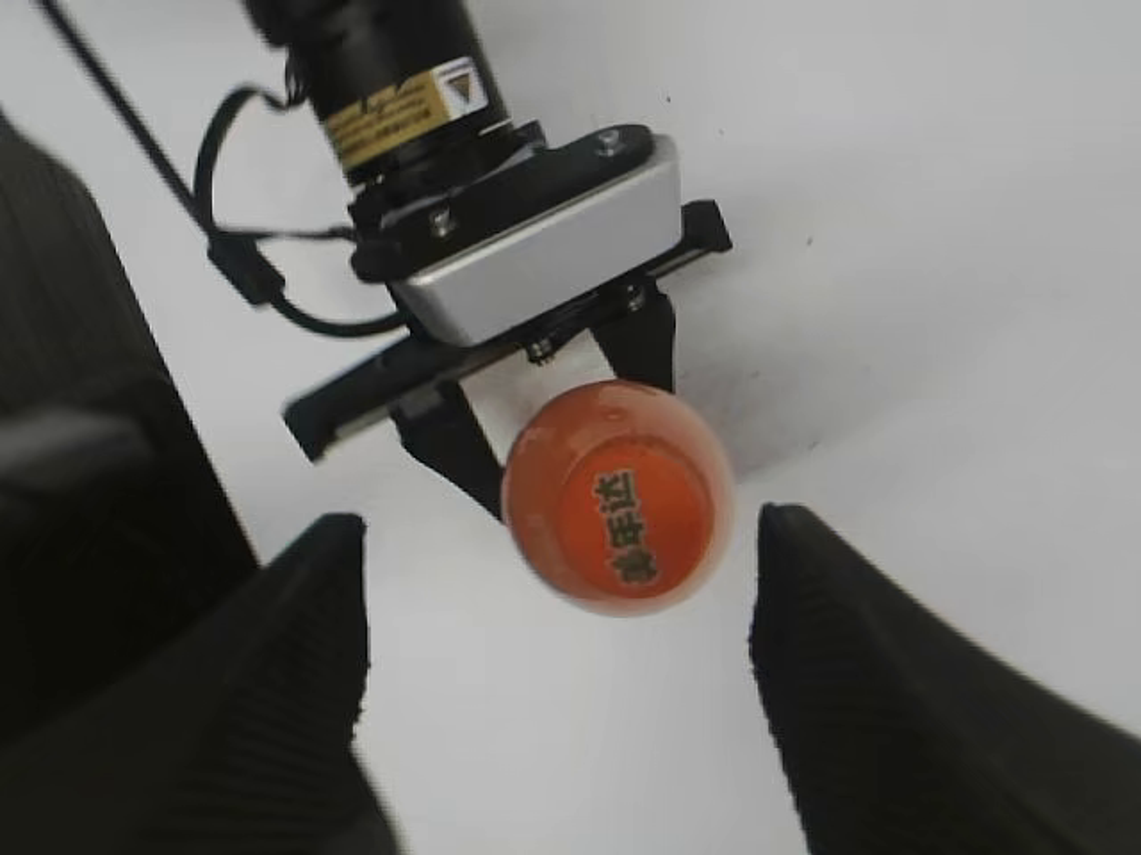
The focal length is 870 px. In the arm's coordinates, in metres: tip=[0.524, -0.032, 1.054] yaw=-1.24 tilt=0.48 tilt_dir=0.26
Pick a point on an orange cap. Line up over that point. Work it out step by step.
Orange cap: at (619, 481)
Spot straight below the gripper: (550, 534)
Offset right in the picture ≈ 0.012 m
Offset up in the picture ≈ 0.011 m
Picture right, in the arm's axes = (cos(yaw), sin(yaw)) = (cos(-1.24), sin(-1.24)) = (0.325, -0.946)
Picture up, in the arm's axes = (-sin(yaw), cos(yaw)) = (0.946, 0.325)
Move = offset right · picture right + offset up · picture up = 0.012 · (0.325, -0.946) + 0.011 · (0.946, 0.325) = (0.014, -0.008) m
Goal = tip + move = (0.524, -0.032) + (0.014, -0.008) = (0.538, -0.040) m
Distance to move = √(0.014² + (-0.008)²) = 0.016 m
Already lined up (within 0.02 m)? 0.016 < 0.02, so yes
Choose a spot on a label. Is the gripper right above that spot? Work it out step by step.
Label: at (394, 116)
Spot straight below the gripper: (550, 534)
Offset right in the picture ≈ -0.042 m
Offset up in the picture ≈ 0.112 m
Picture right, in the arm's axes = (cos(yaw), sin(yaw)) = (cos(-1.24), sin(-1.24)) = (0.325, -0.946)
Picture up, in the arm's axes = (-sin(yaw), cos(yaw)) = (0.946, 0.325)
Move = offset right · picture right + offset up · picture up = -0.042 · (0.325, -0.946) + 0.112 · (0.946, 0.325) = (0.092, 0.076) m
Goal = tip + move = (0.524, -0.032) + (0.092, 0.076) = (0.616, 0.044) m
Distance to move = √(0.092² + 0.076²) = 0.119 m
Lined up (within 0.02 m)? 0.119 ≥ 0.02, so no
